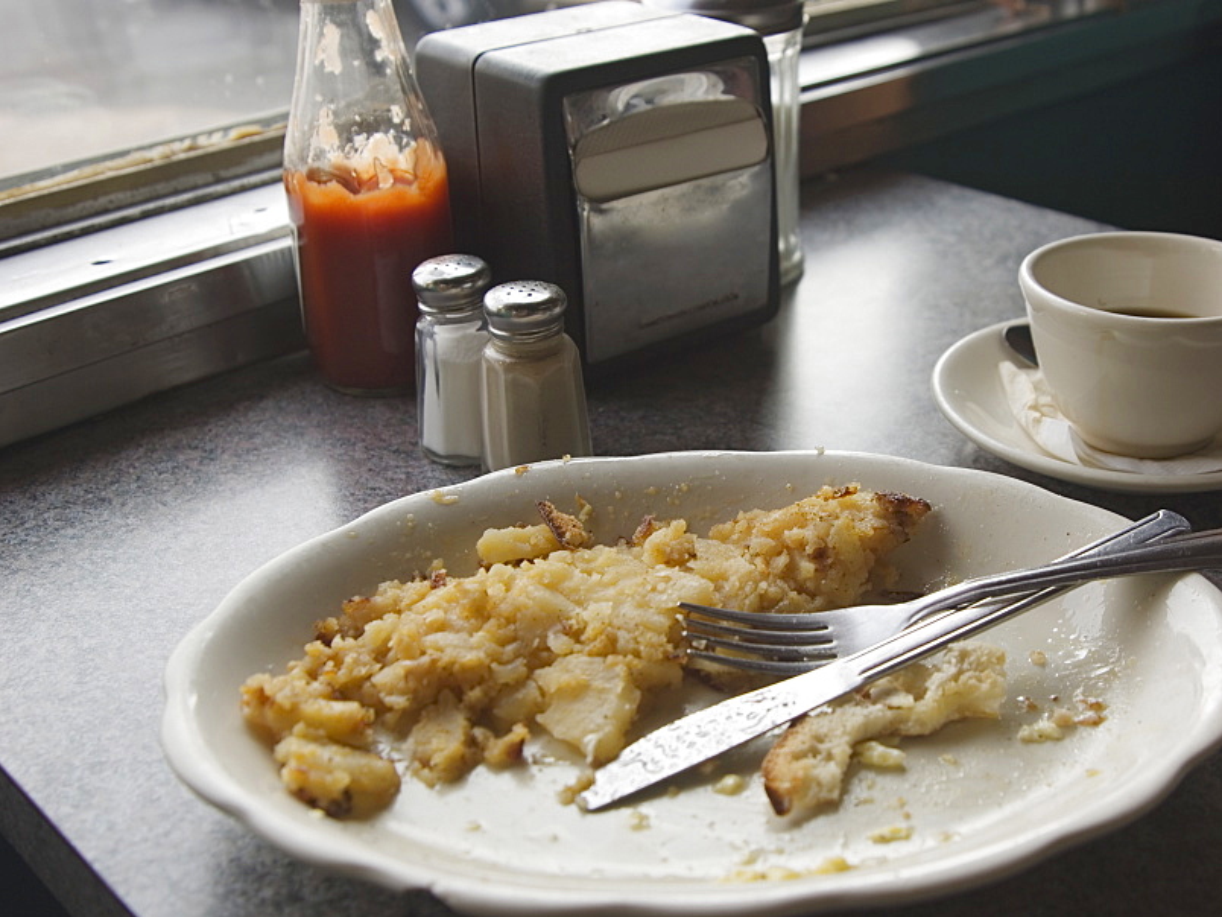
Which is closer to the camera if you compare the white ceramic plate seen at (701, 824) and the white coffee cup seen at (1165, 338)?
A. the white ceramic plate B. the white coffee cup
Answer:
A
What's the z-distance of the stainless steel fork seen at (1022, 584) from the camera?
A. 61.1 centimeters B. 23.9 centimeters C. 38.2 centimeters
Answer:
A
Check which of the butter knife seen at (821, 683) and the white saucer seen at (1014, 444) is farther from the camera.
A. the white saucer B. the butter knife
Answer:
A
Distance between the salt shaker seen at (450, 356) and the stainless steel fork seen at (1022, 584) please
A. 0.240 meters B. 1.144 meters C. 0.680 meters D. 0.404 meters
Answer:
A
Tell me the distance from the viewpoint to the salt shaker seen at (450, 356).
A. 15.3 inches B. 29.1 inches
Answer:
B
